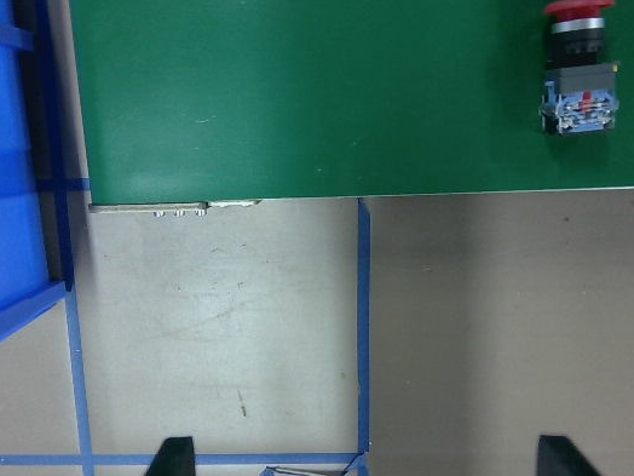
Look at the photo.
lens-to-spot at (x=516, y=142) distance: 37 centimetres
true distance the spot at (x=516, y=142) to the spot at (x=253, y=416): 30 centimetres
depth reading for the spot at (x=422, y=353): 46 centimetres
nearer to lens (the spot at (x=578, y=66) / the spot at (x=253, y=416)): the spot at (x=578, y=66)
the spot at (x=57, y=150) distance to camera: 44 centimetres
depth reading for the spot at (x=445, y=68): 36 centimetres
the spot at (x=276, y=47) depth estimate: 36 centimetres
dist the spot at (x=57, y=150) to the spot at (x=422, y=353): 33 centimetres
